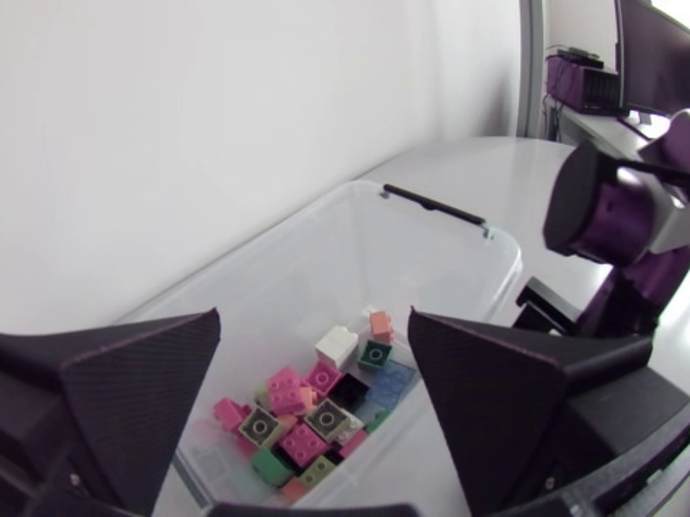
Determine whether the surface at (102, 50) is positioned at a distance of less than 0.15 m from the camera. No
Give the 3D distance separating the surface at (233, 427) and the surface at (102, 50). 0.476 m
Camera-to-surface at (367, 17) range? 0.535 m
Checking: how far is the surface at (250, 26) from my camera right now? 0.398 m
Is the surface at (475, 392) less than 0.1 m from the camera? Yes
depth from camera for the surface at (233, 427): 0.264 m
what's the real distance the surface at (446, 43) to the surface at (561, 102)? 0.693 m
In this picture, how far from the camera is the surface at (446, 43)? 0.741 m
